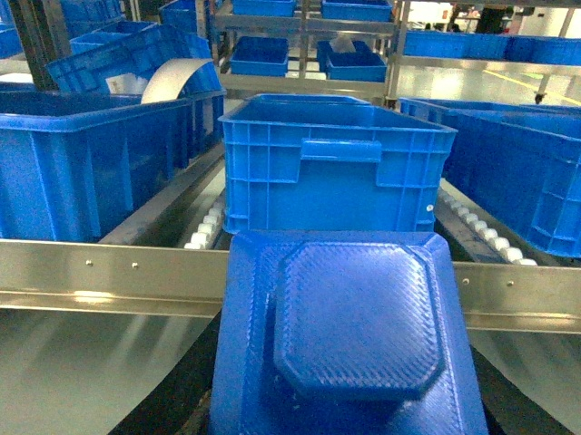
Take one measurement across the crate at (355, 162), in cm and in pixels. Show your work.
True size ~ 29.5 cm
Edges: (226, 164), (443, 162)
Size in the image = sqrt((443 - 226)**2 + (164 - 162)**2) = 217 px
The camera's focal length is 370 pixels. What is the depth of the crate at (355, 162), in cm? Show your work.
Depth = focal length * true size / size in the image = 370 * 29.5 / 217 = 50.3 cm
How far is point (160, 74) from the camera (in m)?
0.815
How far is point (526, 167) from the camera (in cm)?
57.1
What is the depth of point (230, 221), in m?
0.523
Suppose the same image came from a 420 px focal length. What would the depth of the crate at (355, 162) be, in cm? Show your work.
Depth = focal length * true size / size in the image = 420 * 29.5 / 217 = 57.1 cm
